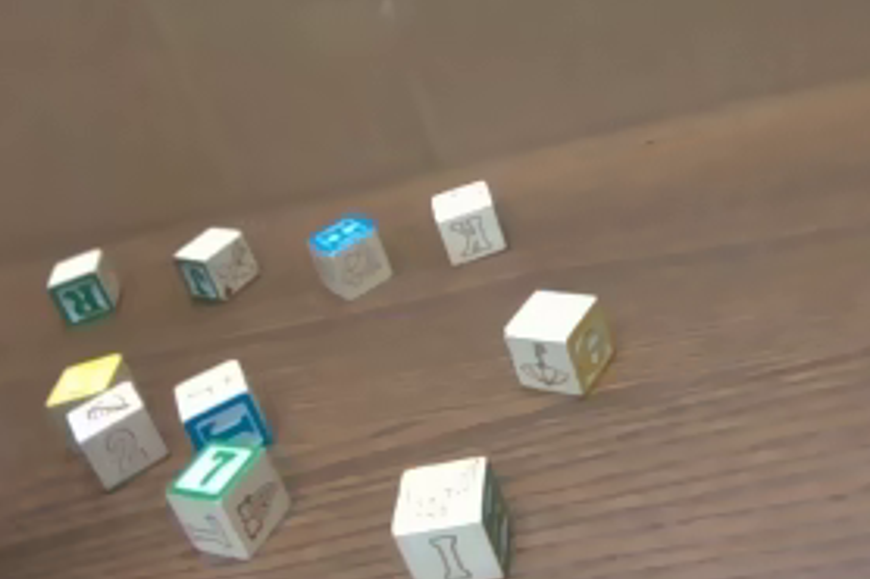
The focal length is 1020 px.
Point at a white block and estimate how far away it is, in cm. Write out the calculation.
Position in the image: (449, 521)
Edge pixels: (396, 535), (504, 516)
Apparent span = sqrt((504 - 396)^2 + (535 - 516)^2) = 110 px
True span ≈ 3.6 cm
Distance = focal length * true span / apparent span = 1020 * 3.6 / 110 = 33.4 cm
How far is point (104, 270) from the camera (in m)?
0.61
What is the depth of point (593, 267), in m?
0.50
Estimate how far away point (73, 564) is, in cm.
40.9
